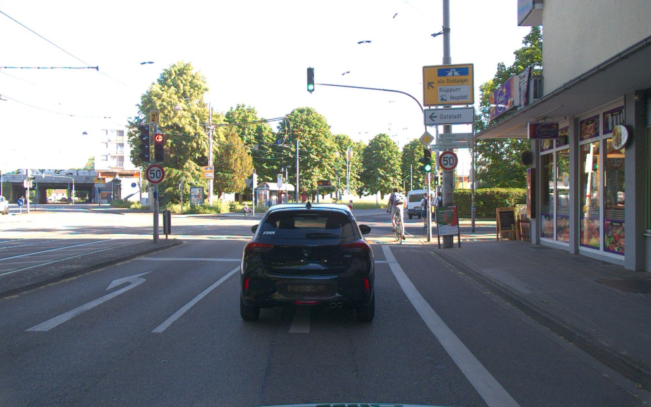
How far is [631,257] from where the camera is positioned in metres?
10.3

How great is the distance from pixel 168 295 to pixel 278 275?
2917 millimetres

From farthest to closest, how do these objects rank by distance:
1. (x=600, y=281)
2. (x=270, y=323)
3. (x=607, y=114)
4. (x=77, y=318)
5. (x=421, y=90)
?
(x=421, y=90)
(x=607, y=114)
(x=600, y=281)
(x=77, y=318)
(x=270, y=323)

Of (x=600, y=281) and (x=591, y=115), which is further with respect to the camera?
(x=591, y=115)

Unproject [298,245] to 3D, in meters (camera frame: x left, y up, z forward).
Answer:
(0.37, -0.50, 6.45)

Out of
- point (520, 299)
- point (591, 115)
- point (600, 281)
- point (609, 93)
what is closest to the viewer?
point (520, 299)

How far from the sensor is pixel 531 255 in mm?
13005

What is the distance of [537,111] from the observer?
12.5 meters

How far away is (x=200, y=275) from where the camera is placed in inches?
432

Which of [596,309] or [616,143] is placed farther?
[616,143]

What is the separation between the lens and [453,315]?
7.27m

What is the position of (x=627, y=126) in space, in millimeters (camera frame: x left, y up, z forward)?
(-5545, 1324, 10251)

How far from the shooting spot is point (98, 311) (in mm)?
7316

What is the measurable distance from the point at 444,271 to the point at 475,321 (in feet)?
15.0

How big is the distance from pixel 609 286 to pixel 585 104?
15.3 feet

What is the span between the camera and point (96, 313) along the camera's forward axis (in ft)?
23.5

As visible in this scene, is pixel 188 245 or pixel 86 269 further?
pixel 188 245

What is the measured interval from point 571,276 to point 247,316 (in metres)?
5.92

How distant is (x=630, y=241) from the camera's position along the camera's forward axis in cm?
1033

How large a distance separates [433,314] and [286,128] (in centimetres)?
6709

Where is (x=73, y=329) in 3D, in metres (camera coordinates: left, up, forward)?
(2.96, -1.42, 6.29)

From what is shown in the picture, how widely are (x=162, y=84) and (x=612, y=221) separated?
55.7 metres

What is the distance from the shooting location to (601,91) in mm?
10085
